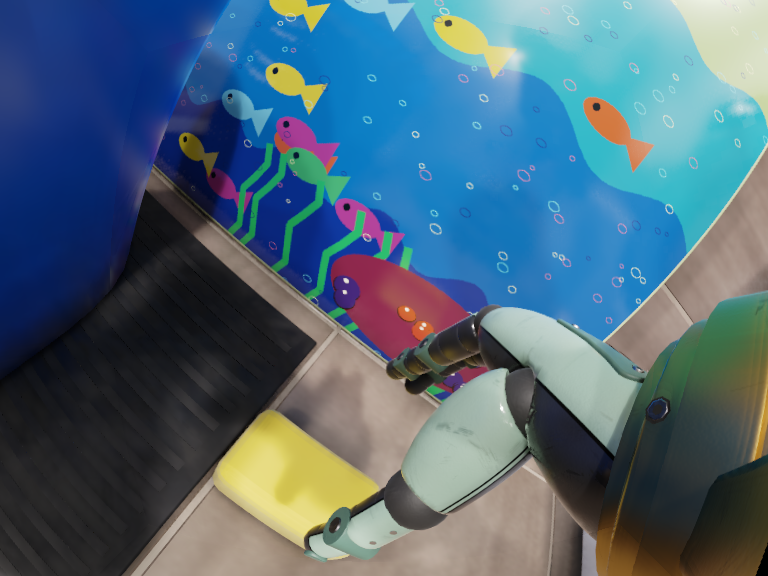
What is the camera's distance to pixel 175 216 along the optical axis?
0.33m

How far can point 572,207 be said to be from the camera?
0.24m

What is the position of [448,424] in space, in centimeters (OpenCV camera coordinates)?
(1.5, 3.1, 7.4)

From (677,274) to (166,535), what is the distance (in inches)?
19.30

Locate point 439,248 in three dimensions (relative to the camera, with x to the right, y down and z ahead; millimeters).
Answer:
(47, -33, 291)

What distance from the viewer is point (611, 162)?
0.725 feet

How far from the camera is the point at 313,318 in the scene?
1.135 ft

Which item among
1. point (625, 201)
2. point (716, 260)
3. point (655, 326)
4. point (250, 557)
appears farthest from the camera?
point (655, 326)

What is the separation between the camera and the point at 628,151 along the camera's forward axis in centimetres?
21.3

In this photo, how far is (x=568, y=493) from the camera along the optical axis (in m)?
0.05

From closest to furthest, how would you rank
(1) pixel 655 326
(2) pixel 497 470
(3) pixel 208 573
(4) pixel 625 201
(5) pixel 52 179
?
1. (2) pixel 497 470
2. (5) pixel 52 179
3. (3) pixel 208 573
4. (4) pixel 625 201
5. (1) pixel 655 326

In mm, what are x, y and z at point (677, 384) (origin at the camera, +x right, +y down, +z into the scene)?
(40, 13, 35)

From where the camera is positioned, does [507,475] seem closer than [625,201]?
Yes

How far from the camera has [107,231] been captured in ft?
0.57

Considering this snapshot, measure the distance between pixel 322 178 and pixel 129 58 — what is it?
0.672ft

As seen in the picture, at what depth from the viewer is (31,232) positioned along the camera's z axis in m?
0.11

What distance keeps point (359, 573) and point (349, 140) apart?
0.34m

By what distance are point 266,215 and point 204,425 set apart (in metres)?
0.21

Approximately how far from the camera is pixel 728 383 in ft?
0.08

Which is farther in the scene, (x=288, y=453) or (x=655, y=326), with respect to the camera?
(x=655, y=326)

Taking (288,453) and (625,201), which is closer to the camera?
(288,453)

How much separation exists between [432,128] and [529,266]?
5.42 inches

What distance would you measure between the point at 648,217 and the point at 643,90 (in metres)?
0.10
